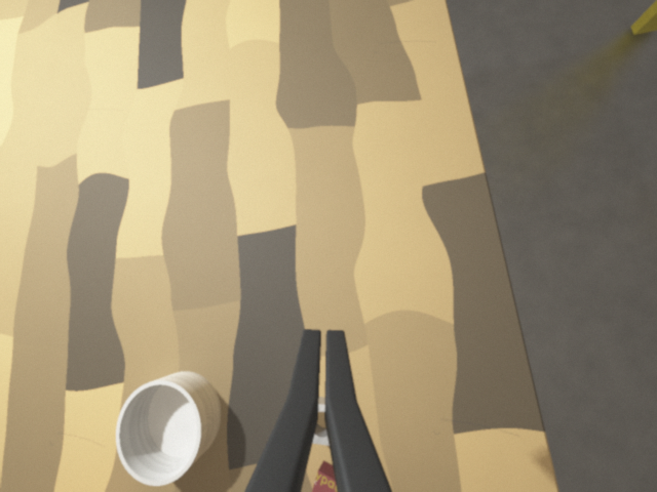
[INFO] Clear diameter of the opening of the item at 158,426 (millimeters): 62mm
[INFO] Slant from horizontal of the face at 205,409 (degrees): 88°
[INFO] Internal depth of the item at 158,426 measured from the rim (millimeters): 25mm
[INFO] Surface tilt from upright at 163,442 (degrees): 90°
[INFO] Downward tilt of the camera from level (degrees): 76°
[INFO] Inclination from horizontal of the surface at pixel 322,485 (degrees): 9°
